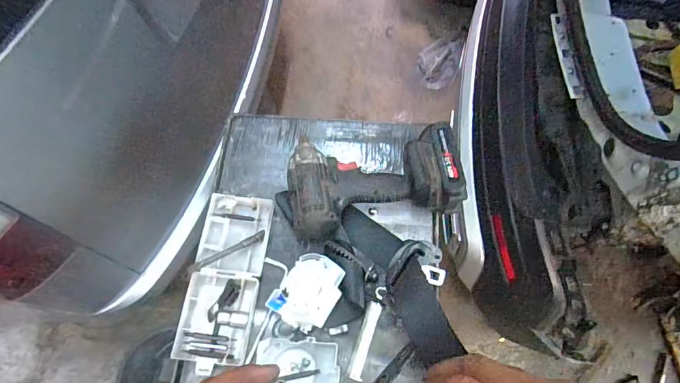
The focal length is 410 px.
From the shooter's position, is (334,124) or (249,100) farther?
(249,100)

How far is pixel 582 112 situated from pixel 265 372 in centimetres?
90.2

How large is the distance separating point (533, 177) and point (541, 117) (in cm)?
19.8

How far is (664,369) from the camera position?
121.9 cm

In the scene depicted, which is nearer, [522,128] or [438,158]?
[438,158]

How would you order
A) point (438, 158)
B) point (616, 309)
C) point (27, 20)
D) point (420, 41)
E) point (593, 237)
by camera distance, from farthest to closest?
1. point (420, 41)
2. point (616, 309)
3. point (593, 237)
4. point (27, 20)
5. point (438, 158)

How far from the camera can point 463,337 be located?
4.195ft

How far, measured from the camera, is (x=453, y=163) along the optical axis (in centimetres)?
52.4

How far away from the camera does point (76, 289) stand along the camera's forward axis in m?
1.379

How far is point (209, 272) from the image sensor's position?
1.777 ft

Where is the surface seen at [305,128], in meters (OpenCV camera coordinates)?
(-0.053, -0.097, 0.648)

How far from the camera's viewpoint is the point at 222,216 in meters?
0.582

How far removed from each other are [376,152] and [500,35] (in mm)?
729

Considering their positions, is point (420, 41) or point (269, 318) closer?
point (269, 318)

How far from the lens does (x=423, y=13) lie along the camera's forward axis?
2019 mm

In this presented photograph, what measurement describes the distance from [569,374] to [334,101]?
1.348m

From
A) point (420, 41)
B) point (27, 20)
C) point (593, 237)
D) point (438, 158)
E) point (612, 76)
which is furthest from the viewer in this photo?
point (420, 41)

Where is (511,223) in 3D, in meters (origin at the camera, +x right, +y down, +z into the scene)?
(0.430, 0.081, 1.001)

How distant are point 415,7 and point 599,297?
5.033 feet

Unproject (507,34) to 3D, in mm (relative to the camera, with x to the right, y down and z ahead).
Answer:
(460, -430, 1116)

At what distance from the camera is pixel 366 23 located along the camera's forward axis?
200.1cm

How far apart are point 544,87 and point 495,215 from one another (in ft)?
1.202

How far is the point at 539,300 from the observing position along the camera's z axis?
971mm
